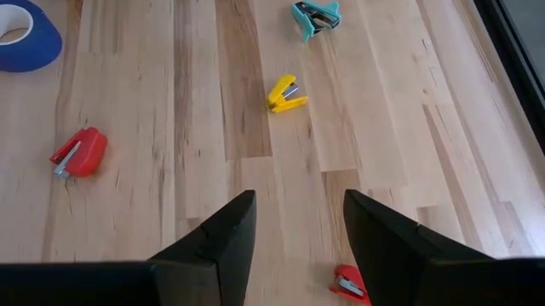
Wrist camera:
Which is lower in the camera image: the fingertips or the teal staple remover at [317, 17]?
The fingertips are lower in the camera image.
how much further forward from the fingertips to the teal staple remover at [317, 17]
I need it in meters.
Estimated 0.254 m.
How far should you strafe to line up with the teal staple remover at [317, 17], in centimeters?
3.4 cm to the right, approximately.
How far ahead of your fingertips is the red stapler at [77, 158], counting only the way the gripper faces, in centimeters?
10.3 cm.
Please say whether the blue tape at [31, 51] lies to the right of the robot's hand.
No.
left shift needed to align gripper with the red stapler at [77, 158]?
Yes.
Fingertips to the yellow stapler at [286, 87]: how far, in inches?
7.1 in, roughly.
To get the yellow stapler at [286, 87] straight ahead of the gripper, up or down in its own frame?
Shift up.
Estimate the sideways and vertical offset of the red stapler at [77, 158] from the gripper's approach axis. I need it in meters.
The gripper should go 0.169 m to the left and 0.023 m down.
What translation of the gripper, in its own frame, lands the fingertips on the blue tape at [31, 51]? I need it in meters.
In the tool frame, the offset from the fingertips to the blue tape at [31, 51] is 0.224 m to the left, 0.056 m up and 0.155 m forward.
